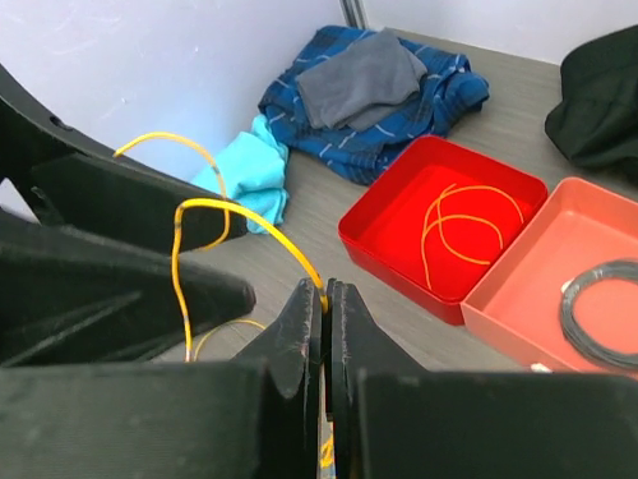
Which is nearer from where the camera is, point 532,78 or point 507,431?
point 507,431

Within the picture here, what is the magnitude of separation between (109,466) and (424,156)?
2.156 ft

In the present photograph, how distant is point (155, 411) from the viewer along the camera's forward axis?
0.108 ft

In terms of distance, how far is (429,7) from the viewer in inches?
31.54

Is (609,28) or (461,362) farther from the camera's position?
(609,28)

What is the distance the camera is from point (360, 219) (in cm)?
62.7

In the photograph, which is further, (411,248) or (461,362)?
(411,248)

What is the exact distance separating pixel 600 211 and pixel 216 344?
475 mm

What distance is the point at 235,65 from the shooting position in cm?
80.0

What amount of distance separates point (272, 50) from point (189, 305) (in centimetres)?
75.7

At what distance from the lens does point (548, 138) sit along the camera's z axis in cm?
64.1

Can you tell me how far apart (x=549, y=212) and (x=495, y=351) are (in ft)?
0.542

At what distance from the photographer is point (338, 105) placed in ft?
2.376

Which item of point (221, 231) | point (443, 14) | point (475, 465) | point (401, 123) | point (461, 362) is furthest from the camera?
point (443, 14)

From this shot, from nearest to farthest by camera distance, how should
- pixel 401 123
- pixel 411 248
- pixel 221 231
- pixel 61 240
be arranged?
1. pixel 61 240
2. pixel 221 231
3. pixel 411 248
4. pixel 401 123

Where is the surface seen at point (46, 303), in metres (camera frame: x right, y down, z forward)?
(-0.081, 0.019, 0.152)

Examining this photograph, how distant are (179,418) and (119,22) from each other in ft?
2.387

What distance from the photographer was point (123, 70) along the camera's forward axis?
2.235ft

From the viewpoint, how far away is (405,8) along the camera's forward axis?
83.9cm

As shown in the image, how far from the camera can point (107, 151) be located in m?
0.200

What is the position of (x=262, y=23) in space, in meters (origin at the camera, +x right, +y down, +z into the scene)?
(-0.091, -0.348, 0.803)

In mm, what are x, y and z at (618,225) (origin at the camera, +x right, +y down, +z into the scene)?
(326, -15, 527)

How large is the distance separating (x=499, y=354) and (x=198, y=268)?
0.423 m
